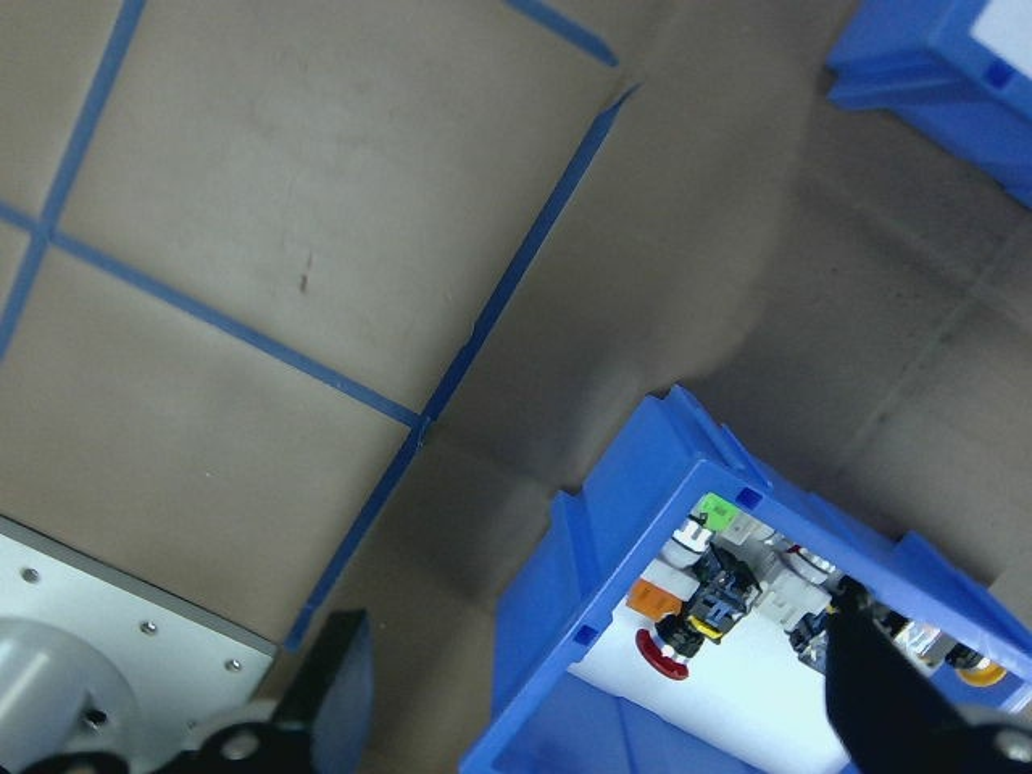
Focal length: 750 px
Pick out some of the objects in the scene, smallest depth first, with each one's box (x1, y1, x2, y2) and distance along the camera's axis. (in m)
- blue plastic bin: [827, 0, 1032, 206]; 0.277 m
- blue plastic bin: [461, 387, 1032, 774]; 0.373 m
- green plastic block: [698, 493, 739, 532]; 0.413 m
- white electrical component: [721, 511, 776, 547]; 0.414 m
- white electrical component: [661, 518, 714, 569]; 0.421 m
- white electrical component: [642, 560, 700, 600]; 0.425 m
- orange plastic block: [626, 579, 682, 621]; 0.428 m
- white electrical component: [784, 547, 837, 584]; 0.430 m
- white electrical component: [753, 551, 830, 630]; 0.435 m

